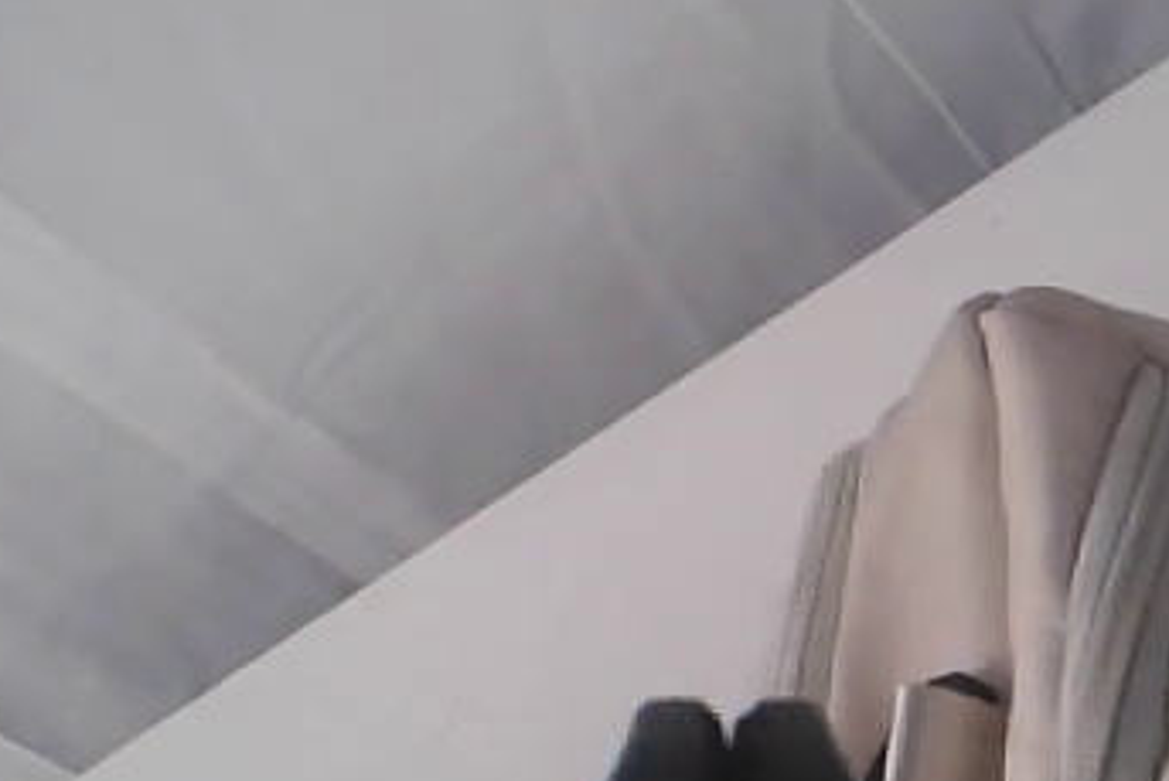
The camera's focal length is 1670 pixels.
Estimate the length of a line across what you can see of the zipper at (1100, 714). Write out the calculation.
Real span ≈ 1.5 cm
Edges: (1059, 708), (1167, 725)
Span in pixels = √((1167 - 1059)² + (725 - 708)²) = 109 px
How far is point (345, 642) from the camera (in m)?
0.734
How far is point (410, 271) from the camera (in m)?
0.743
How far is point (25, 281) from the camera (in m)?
0.723
